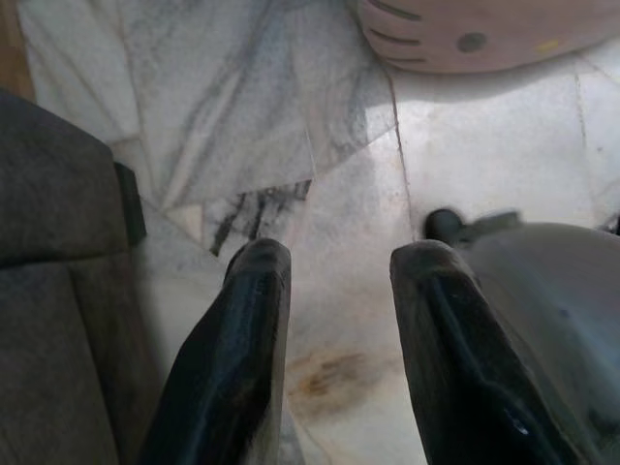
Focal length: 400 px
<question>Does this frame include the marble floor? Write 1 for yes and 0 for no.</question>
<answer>1</answer>
